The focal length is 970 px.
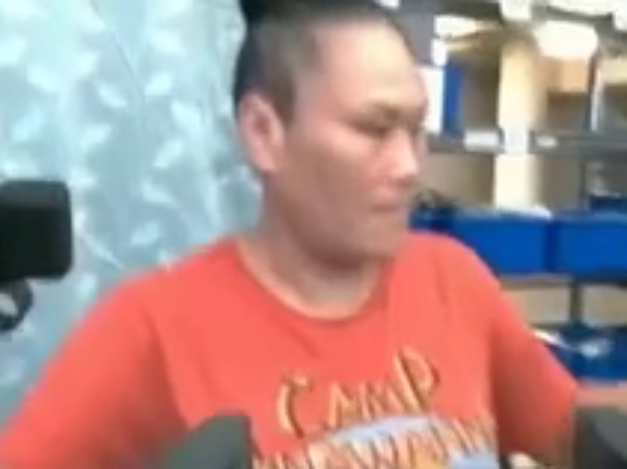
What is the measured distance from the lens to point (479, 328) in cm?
97.3

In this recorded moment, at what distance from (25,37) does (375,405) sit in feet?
5.895

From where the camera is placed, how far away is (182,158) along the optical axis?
8.394ft

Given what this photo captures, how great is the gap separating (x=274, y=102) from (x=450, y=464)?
0.368 meters

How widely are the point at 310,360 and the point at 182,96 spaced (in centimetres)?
176.8

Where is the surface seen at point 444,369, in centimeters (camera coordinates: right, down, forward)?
(12.5, 13.1, 92.3)

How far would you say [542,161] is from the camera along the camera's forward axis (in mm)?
4683

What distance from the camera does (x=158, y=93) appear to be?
99.51 inches

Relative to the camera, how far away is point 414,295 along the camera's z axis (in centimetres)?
95.2

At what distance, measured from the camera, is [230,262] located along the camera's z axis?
37.45 inches

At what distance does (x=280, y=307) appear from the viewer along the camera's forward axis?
0.913 meters

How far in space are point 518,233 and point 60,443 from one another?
3.464 metres

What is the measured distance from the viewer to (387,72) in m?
0.863

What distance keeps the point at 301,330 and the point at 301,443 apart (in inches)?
4.30

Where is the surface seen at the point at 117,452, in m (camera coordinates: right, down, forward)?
(-0.174, 0.194, 0.846)

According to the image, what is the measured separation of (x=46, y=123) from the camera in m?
2.403

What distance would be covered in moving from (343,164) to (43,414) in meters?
0.345

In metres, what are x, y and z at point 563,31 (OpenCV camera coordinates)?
(1.331, -1.077, 5.208)
